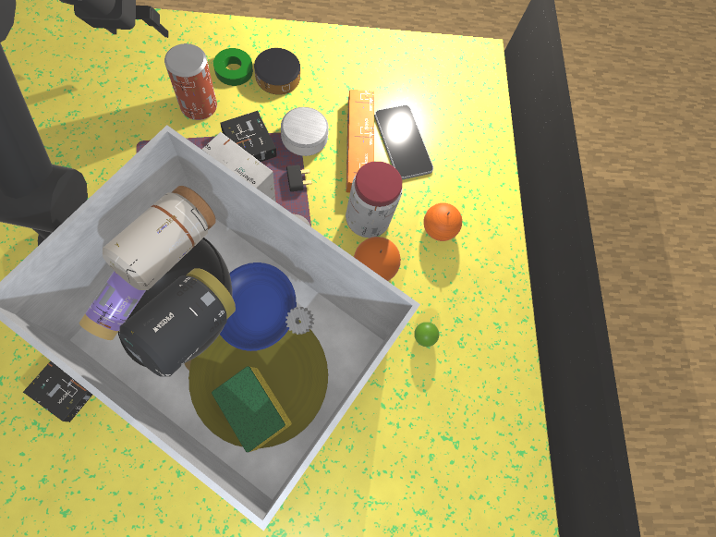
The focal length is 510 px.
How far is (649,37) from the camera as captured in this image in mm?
2081

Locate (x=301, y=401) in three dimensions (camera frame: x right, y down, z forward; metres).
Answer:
(-0.085, 0.201, 0.765)

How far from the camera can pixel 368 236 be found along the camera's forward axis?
86.5cm

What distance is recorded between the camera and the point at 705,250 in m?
1.773

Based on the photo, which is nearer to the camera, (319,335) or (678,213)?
(319,335)

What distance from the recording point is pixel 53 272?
629 millimetres

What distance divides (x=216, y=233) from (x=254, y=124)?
20.9cm

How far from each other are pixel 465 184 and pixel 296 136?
1.047 feet

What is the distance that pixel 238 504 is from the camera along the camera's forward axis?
20.55 inches

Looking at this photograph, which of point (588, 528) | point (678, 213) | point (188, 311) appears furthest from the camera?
point (678, 213)

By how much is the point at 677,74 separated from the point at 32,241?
2.293 m

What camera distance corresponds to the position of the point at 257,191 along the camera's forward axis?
0.641 m

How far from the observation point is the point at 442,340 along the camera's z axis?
83.3 cm

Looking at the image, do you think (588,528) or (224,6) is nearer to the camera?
(588,528)

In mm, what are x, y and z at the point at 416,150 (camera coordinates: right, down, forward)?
(108, -219, 939)

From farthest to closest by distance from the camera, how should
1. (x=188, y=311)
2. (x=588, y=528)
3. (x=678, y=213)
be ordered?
1. (x=678, y=213)
2. (x=588, y=528)
3. (x=188, y=311)

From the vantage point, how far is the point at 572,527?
75.9 cm

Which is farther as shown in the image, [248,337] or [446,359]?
[446,359]

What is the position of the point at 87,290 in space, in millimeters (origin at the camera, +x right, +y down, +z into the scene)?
(-387, 32, 722)

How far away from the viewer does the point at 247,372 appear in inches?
27.71

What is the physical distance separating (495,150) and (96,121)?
0.729 metres

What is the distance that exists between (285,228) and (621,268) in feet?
4.691

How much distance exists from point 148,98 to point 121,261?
455 millimetres
